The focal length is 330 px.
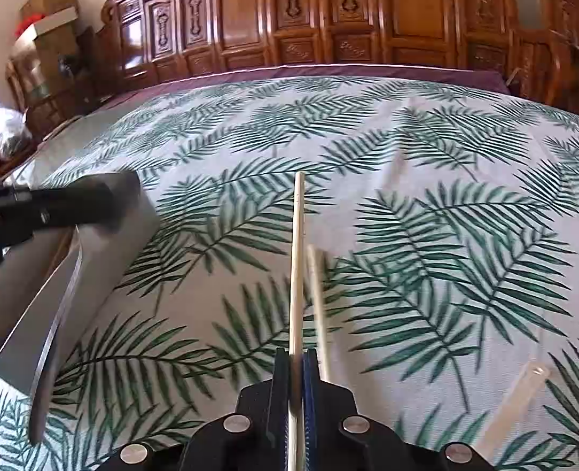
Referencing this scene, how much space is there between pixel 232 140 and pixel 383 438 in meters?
0.389

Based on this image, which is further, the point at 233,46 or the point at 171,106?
the point at 233,46

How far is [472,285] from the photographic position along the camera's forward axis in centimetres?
18.7

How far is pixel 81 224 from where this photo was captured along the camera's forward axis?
0.132m

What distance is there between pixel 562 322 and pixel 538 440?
81mm

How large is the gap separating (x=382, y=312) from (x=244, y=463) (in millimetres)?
139

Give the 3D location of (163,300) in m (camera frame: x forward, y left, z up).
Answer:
(0.223, 0.092, -0.045)

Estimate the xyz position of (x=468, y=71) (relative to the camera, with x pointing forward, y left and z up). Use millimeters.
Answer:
(882, -583, 568)

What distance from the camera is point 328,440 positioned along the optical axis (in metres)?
0.070

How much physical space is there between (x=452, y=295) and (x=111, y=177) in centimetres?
30.8

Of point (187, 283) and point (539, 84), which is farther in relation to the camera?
point (539, 84)

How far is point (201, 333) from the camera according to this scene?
0.196 metres

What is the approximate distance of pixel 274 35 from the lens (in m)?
1.153

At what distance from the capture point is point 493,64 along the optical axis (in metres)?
0.854

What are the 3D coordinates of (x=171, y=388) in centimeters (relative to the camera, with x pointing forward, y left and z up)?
(17.0, 7.1, -8.8)

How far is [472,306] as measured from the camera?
0.175m

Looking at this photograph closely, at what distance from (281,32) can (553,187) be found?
3.958 ft

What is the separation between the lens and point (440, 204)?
0.249m

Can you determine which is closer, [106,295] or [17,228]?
[17,228]

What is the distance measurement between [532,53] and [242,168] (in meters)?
0.787

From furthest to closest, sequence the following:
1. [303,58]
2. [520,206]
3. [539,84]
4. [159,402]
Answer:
[303,58] > [539,84] > [520,206] > [159,402]

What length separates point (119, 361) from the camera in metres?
0.189

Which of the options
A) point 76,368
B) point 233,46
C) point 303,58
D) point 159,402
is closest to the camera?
point 159,402
